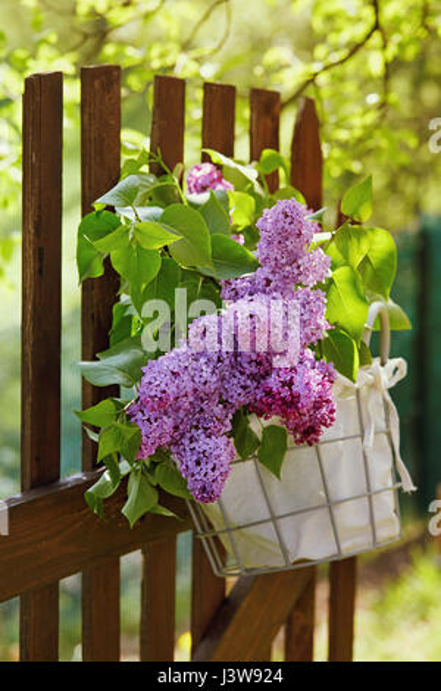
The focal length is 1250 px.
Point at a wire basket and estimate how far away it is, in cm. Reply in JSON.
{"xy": [309, 494], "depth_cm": 138.6}
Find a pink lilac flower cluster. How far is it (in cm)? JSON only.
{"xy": [241, 371], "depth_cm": 120.6}
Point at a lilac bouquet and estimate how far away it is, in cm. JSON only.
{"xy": [231, 331], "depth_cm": 119.4}
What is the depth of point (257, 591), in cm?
172.4
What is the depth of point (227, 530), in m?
1.376
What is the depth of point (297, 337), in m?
1.214
